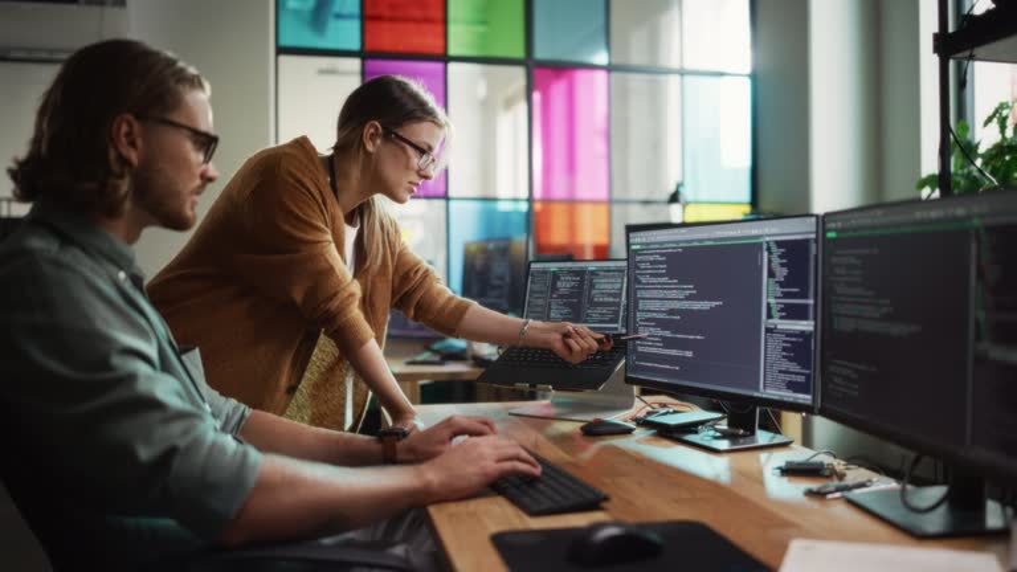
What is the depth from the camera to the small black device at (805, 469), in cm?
133.9
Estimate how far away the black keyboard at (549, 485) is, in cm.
118.2
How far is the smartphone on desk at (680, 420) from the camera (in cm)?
175.8
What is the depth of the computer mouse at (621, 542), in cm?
91.0
